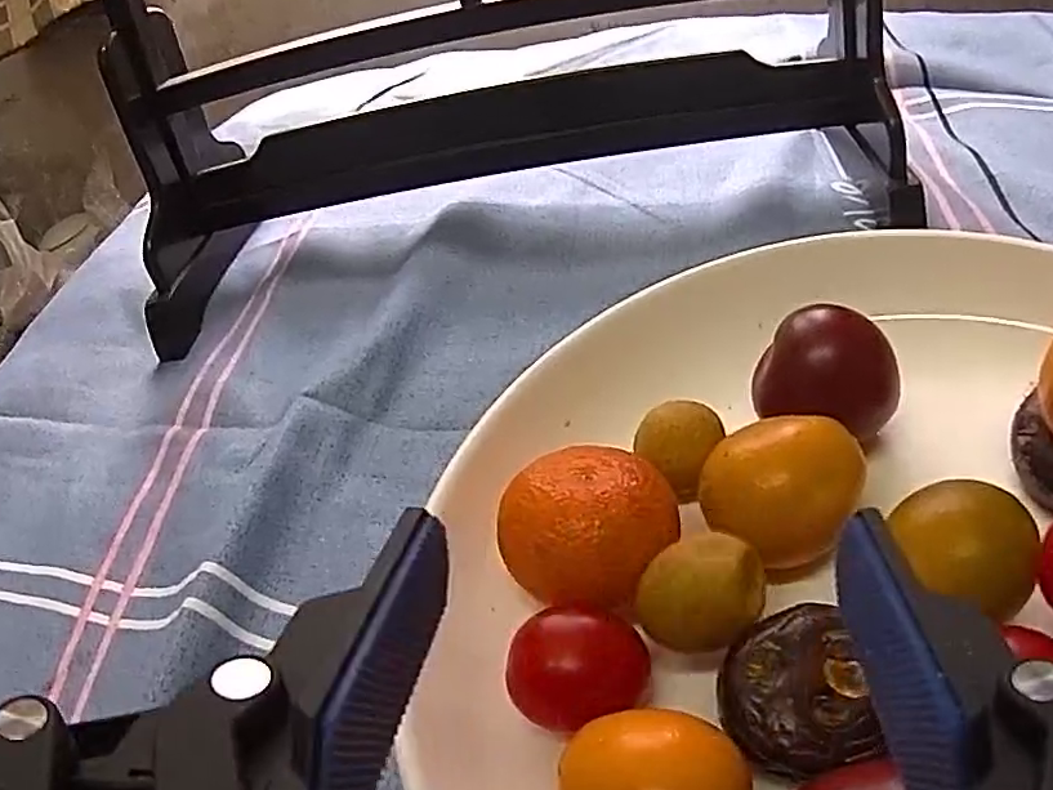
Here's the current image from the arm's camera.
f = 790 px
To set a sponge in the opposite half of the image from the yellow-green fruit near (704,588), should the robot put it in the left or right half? left
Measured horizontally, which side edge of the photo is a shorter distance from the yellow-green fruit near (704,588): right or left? right
